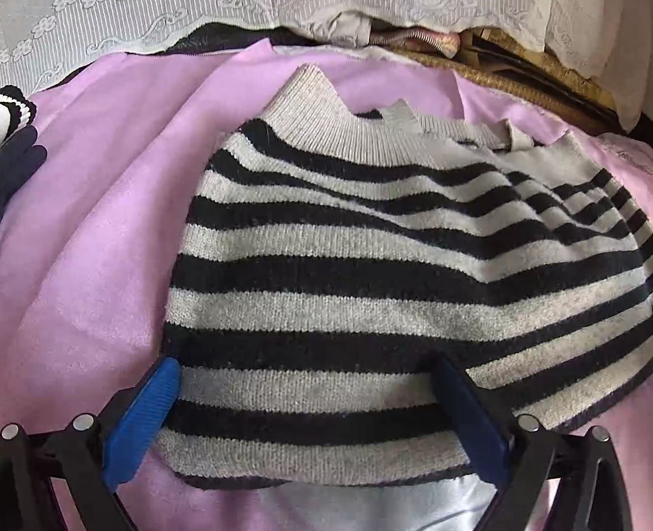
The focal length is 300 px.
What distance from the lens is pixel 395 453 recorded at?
86mm

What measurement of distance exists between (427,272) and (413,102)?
0.712 ft

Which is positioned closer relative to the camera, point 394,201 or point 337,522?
point 337,522

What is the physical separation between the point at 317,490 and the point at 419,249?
0.331 feet

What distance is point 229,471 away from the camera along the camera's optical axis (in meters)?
0.08

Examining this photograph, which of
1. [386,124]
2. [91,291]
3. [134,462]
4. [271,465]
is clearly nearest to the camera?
[134,462]

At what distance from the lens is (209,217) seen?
13.0 cm

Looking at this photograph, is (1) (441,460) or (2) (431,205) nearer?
(1) (441,460)

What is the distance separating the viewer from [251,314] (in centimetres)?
10.8

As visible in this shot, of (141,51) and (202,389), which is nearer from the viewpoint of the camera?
(202,389)

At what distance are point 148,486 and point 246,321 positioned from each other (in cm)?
7.6

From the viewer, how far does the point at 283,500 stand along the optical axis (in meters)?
0.08

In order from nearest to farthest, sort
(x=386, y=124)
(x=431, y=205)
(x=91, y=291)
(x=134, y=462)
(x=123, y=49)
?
(x=134, y=462), (x=91, y=291), (x=431, y=205), (x=386, y=124), (x=123, y=49)

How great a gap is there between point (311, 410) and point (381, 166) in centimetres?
14.0

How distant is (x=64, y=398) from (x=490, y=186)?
238 millimetres

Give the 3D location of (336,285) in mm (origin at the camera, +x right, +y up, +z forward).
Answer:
(4, -8, 112)

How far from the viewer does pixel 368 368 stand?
100 mm

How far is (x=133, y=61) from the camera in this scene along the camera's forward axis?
29.4 centimetres

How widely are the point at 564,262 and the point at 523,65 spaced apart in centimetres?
51.4

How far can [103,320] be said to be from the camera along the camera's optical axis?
106 mm

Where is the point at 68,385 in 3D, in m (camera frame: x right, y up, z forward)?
(-0.106, -0.049, 0.084)

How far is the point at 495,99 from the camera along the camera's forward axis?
0.916 ft

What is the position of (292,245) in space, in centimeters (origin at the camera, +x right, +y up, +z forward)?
(-1.3, 0.8, 11.9)
